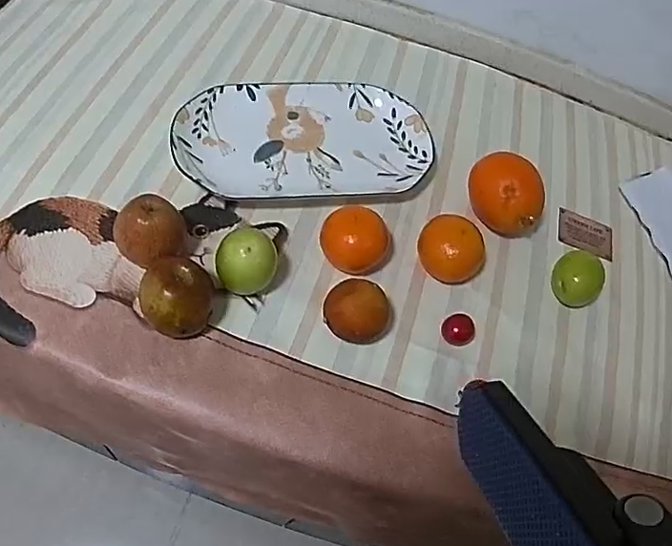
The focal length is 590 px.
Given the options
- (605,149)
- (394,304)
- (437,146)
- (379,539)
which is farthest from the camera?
(605,149)

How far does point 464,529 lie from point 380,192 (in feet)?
1.09

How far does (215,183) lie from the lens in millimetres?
561

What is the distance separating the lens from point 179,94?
24.79 inches

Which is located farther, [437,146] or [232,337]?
[437,146]

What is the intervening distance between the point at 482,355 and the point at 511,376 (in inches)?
1.37

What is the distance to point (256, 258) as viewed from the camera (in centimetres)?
48.7

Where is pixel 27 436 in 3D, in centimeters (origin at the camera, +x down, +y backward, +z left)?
(37.6, -111.6, 65.4)

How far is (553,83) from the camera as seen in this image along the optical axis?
0.74 meters

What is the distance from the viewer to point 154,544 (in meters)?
1.08

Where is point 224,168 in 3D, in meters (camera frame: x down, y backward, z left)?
(-0.106, -0.578, 0.112)

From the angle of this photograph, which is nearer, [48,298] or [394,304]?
[48,298]

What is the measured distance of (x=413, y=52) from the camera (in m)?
0.74

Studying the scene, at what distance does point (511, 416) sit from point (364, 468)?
382 millimetres

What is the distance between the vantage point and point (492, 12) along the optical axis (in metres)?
0.69

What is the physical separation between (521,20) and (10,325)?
69.4 cm

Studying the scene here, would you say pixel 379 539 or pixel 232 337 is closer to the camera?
pixel 232 337

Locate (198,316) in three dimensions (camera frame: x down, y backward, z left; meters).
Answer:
(0.036, -0.465, 0.111)

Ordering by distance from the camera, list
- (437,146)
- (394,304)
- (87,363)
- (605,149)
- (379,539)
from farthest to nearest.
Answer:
1. (605,149)
2. (437,146)
3. (379,539)
4. (394,304)
5. (87,363)

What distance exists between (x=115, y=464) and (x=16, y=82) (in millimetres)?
840

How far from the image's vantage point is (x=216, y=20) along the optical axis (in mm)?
707

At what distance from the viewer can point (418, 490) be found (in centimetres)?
46.5

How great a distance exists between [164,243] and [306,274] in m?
0.14
